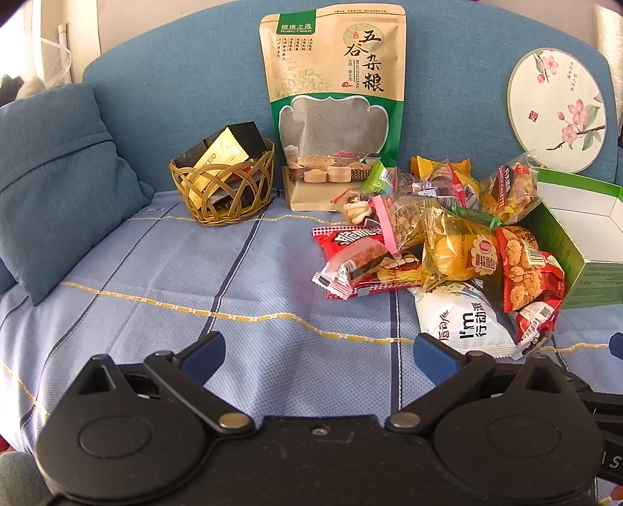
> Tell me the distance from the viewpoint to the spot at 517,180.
Approximately 24.7 centimetres.
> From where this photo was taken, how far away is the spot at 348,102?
Approximately 29.4 centimetres.
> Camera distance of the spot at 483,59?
Approximately 27.9 centimetres.
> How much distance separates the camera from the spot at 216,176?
Approximately 30.3 centimetres.
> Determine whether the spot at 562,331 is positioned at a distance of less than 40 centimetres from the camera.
Yes.
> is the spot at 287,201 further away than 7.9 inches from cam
Yes.
